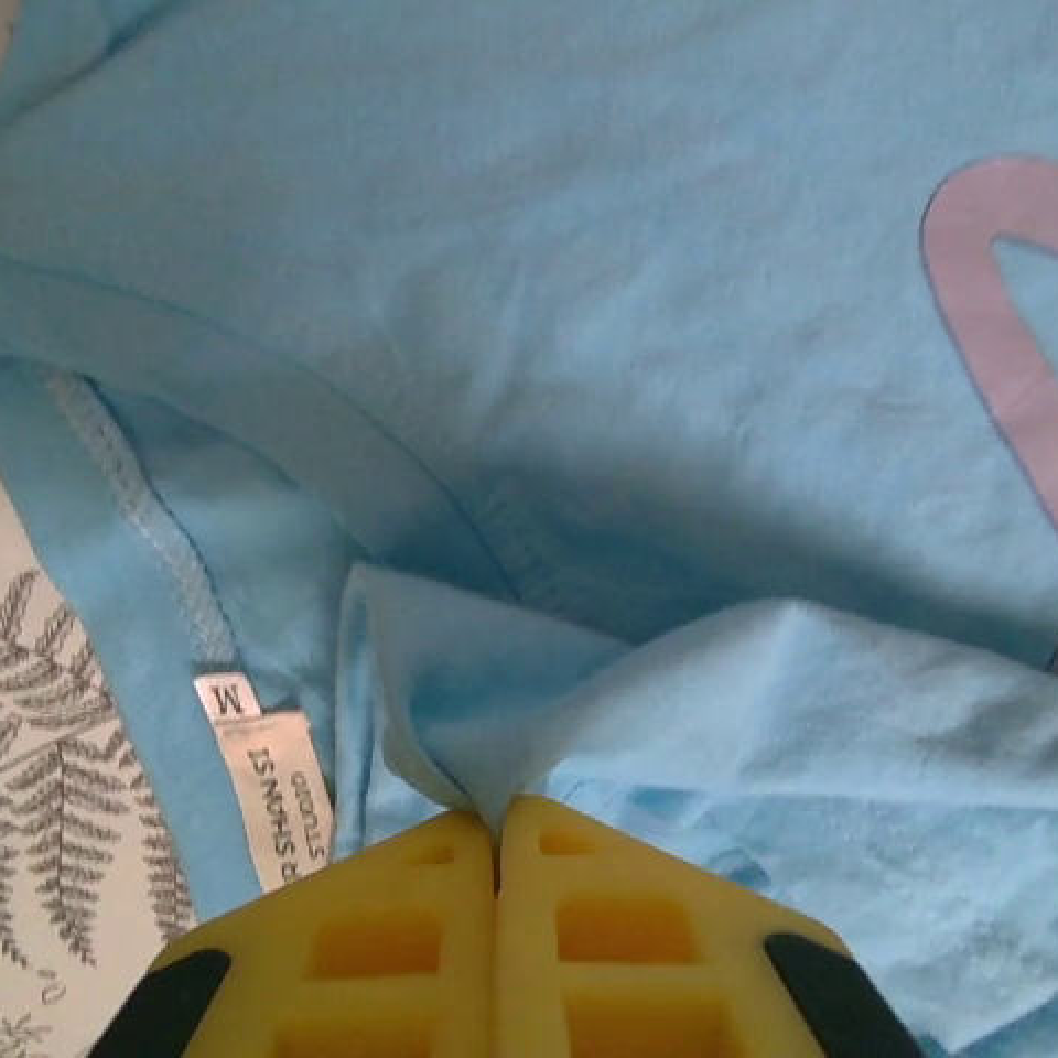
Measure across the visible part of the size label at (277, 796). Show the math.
Actual size ≈ 1.5 cm
Opposite edges: (242, 807), (322, 784)
Size in the image = √((322 - 242)² + (807 - 784)²) = 83 px
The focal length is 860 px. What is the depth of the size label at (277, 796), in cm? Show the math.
Depth = focal length · actual size / size in the image = 860 · 1.5 / 83 = 15.5 cm
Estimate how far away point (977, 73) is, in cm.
13.4
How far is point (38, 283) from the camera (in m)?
0.127
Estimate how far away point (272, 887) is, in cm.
15.5
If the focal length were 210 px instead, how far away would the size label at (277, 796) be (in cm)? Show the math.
Depth = focal length · actual size / size in the image = 210 · 1.5 / 83 = 3.8 cm
